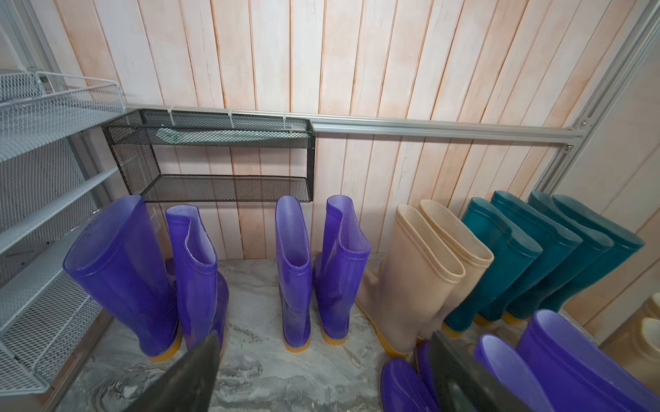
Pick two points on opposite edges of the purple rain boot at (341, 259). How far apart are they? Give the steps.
Actual span: about 27.6 cm
Opposite edges: (324, 339), (353, 205)
Span in pixels = sqrt((353 - 324)^2 + (339 - 205)^2) = 137 px
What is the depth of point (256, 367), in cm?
44.4
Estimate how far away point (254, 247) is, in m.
0.684
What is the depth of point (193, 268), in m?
0.299
